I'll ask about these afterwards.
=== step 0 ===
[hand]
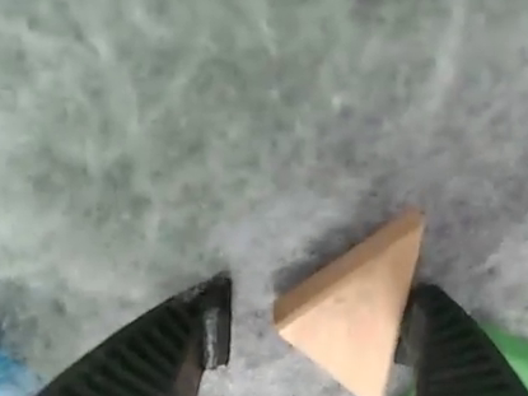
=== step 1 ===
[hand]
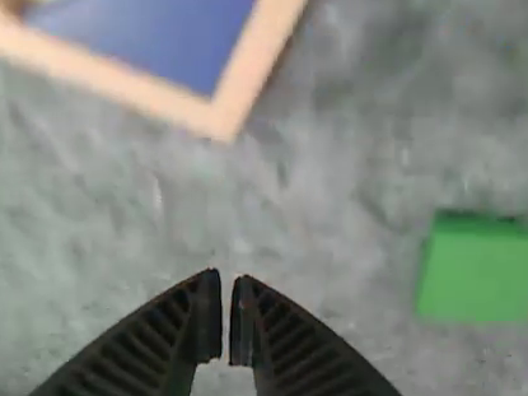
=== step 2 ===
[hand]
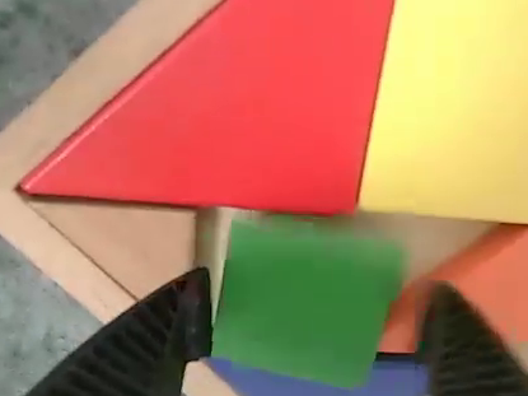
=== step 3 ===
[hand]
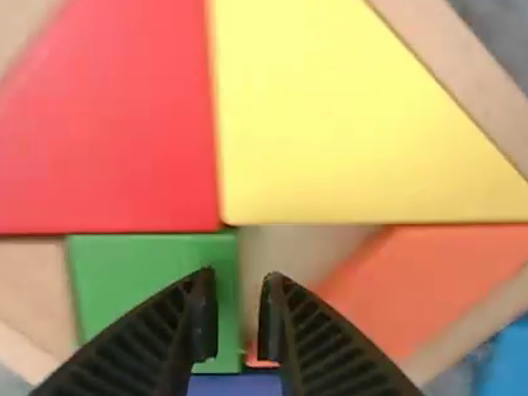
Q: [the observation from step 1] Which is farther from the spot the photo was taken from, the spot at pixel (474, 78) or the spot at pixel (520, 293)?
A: the spot at pixel (520, 293)
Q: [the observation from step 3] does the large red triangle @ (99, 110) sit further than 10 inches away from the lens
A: No.
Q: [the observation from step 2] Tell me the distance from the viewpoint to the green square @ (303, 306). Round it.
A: Looks like 5 inches.
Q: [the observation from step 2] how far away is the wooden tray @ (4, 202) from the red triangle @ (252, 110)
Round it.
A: Just about 2 inches.
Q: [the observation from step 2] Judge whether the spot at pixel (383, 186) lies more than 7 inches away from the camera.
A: No.
